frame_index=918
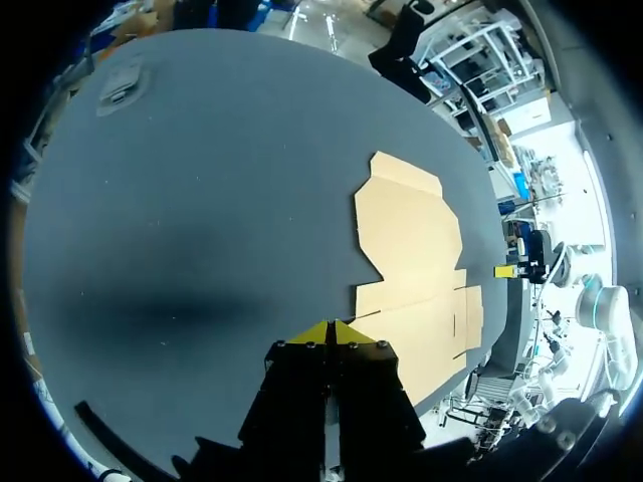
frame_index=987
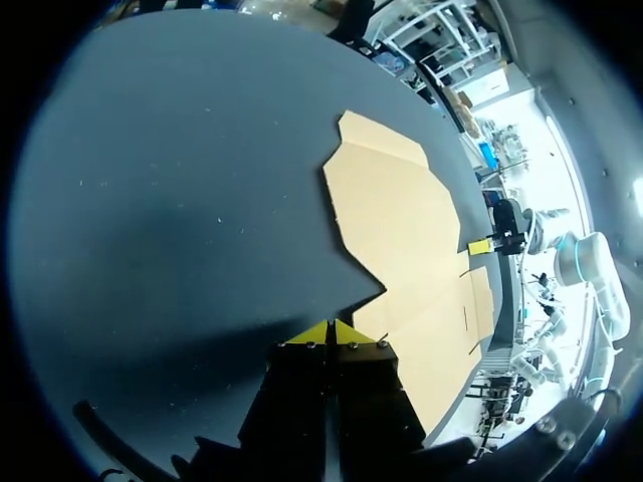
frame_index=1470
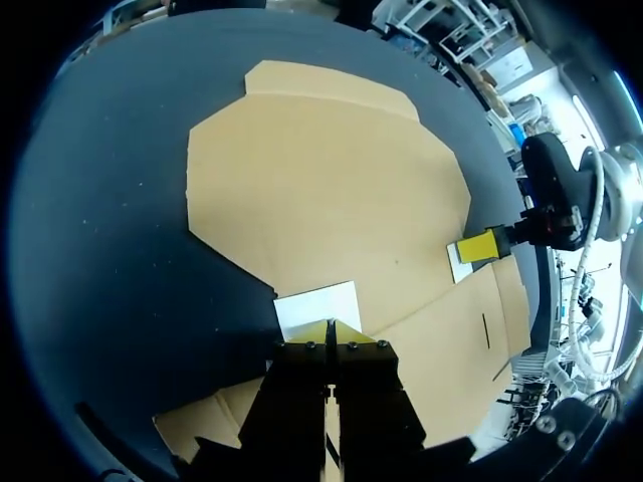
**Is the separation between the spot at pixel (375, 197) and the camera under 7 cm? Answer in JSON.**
{"answer": false}

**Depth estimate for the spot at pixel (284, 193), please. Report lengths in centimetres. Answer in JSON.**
{"answer_cm": 11.4}

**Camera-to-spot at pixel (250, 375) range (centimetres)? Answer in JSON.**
{"answer_cm": 8.7}

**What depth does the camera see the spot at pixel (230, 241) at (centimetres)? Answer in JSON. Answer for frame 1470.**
{"answer_cm": 9.7}

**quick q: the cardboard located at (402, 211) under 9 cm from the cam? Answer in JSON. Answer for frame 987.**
{"answer": false}

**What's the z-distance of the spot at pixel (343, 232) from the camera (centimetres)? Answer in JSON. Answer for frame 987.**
{"answer_cm": 15.7}

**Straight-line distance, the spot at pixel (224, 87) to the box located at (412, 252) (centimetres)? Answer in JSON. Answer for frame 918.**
{"answer_cm": 34.3}

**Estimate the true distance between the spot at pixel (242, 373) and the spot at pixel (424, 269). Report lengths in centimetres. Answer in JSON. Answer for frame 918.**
{"answer_cm": 27.9}

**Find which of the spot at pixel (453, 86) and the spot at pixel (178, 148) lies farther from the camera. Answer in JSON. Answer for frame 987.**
{"answer": "spot at pixel (453, 86)"}

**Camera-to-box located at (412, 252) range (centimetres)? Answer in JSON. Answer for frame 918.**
{"answer_cm": 29.1}

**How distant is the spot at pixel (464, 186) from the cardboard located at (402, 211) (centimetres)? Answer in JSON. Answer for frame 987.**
{"answer_cm": 34.3}

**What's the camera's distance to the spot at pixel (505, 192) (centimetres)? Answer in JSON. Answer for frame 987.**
{"answer_cm": 286.0}

